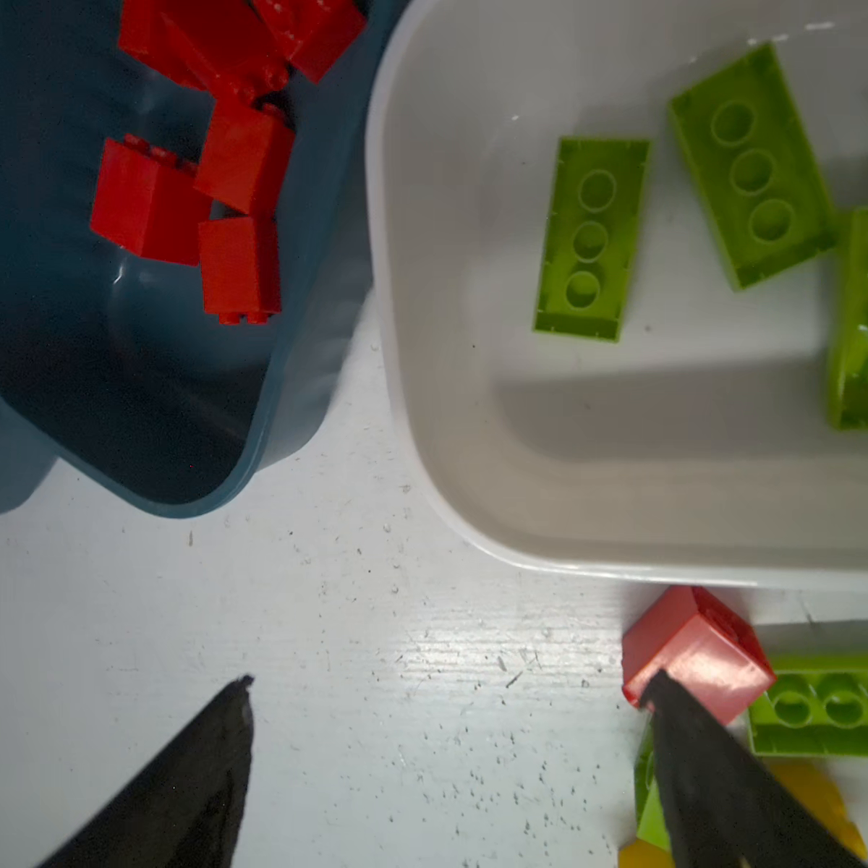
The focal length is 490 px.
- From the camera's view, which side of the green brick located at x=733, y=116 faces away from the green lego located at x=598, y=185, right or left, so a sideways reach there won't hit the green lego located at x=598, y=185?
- Right.
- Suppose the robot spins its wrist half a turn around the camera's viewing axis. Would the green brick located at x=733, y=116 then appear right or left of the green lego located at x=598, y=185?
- Left.
